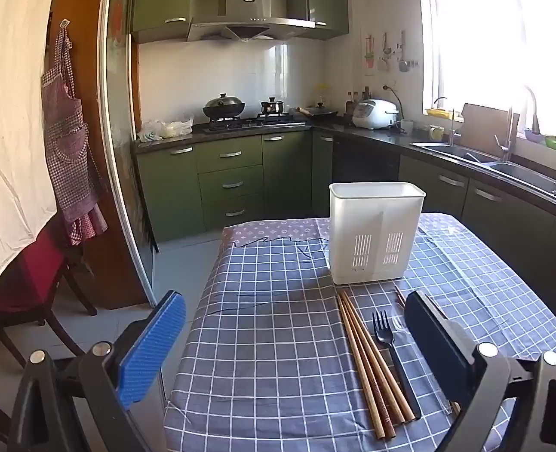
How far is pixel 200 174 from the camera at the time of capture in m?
1.730

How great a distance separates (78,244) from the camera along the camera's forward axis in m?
1.050

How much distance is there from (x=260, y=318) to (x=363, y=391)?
0.596 ft

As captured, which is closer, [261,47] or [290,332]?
[290,332]

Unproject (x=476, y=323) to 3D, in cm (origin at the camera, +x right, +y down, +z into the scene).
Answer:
(30.2, 15.4, 30.3)

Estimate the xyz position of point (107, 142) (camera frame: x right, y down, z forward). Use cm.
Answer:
(-74.2, -34.9, 92.9)

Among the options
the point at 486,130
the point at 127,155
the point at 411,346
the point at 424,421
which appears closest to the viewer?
the point at 424,421

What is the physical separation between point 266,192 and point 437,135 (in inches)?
50.05

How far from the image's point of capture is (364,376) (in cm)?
26.5

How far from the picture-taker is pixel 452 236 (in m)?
0.535

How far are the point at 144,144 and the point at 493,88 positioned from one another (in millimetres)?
2256

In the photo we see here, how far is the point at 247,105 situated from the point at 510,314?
230.4cm

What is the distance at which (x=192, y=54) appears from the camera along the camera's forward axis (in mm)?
1779

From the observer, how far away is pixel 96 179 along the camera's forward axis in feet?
3.227

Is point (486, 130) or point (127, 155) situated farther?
point (127, 155)

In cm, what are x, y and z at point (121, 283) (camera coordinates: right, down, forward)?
(-86.8, 31.6, 125.3)

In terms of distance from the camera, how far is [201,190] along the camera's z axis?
1784 mm

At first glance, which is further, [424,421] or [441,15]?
[441,15]

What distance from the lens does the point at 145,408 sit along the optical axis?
2.596ft

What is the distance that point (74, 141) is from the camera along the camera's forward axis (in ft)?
2.719

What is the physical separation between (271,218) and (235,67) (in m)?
1.337

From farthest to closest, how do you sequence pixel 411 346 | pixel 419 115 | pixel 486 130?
pixel 419 115
pixel 486 130
pixel 411 346

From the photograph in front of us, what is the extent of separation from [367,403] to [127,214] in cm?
124.5
